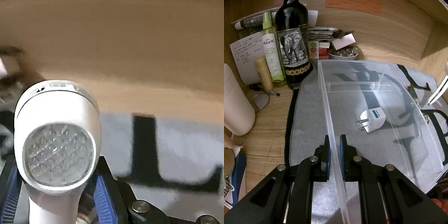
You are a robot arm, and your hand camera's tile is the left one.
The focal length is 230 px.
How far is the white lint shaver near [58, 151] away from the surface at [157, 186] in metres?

0.231 m.

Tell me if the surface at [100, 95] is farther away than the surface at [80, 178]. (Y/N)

Y.

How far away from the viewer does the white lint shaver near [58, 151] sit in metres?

0.100 m.

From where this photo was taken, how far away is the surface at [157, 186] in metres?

0.298 m.

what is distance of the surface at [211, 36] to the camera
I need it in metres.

0.379 m.

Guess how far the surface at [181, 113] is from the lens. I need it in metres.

0.470 m.

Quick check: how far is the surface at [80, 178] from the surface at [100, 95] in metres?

0.358 m.

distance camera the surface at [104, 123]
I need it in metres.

0.393 m.

